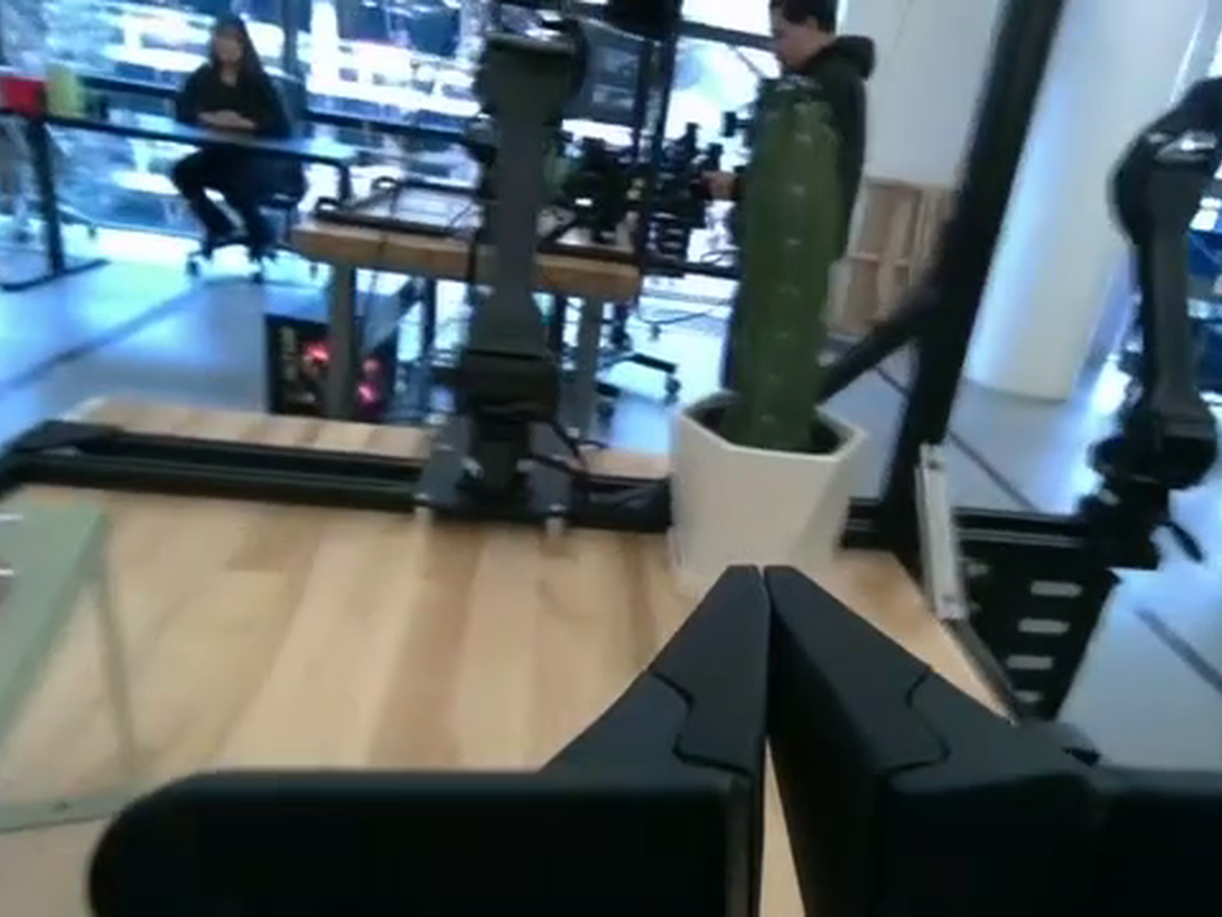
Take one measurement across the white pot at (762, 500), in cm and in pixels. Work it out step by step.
Physical span ≈ 13.9 cm
Opposite edges: (670, 491), (848, 498)
Span in pixels = √((848 − 670)² + (498 − 491)²) = 178 px
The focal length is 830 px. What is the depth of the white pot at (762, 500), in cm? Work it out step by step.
Distance from the camera = focal length × physical span / span in pixels = 830 × 13.9 / 178 = 64.8 cm
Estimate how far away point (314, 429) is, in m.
0.841
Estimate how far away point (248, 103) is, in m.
3.923
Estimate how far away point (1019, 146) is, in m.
0.654
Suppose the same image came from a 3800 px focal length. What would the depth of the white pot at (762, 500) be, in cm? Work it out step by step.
Distance from the camera = focal length × physical span / span in pixels = 3800 × 13.9 / 178 = 296.7 cm
